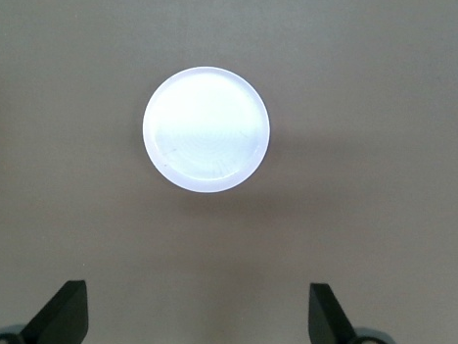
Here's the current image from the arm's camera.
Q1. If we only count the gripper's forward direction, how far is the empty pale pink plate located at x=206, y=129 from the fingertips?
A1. ~0.412 metres

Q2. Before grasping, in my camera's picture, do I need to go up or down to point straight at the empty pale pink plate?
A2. up

